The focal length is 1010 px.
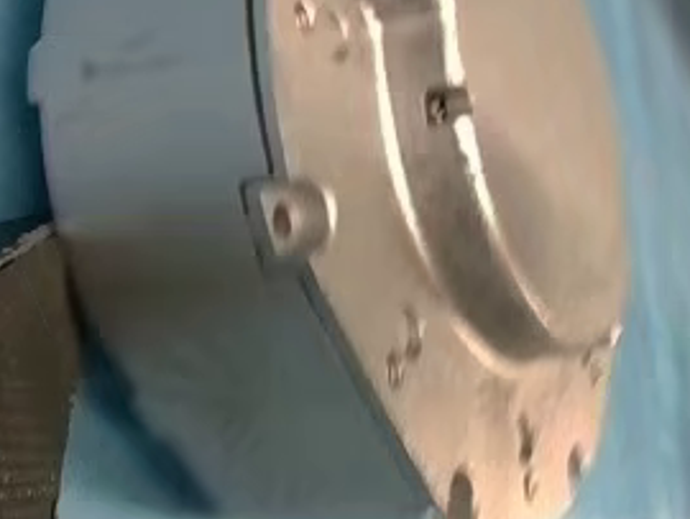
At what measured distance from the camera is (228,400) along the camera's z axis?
0.099m

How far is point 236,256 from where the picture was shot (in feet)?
0.294

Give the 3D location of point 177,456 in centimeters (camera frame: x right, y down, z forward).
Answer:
(-1.8, 2.2, 11.3)

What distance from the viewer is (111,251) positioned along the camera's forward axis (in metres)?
0.095

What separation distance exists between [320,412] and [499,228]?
0.025 meters

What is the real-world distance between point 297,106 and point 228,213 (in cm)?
1.1

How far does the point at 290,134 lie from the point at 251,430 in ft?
0.103

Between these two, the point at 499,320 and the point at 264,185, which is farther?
the point at 499,320

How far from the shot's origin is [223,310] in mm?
93

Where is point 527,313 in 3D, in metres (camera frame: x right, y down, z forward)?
(0.019, 0.006, 0.105)

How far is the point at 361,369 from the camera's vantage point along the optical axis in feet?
0.299

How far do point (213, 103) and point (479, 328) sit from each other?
3.9cm

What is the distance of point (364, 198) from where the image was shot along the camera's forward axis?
0.094 meters

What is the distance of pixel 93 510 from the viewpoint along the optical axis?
0.346 ft

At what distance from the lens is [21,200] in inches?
4.05

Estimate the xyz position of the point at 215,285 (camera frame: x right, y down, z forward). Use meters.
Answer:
(-0.012, 0.002, 0.092)

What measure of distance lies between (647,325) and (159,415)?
0.221 m

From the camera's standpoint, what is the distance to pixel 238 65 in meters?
0.086

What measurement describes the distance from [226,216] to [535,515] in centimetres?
5.2
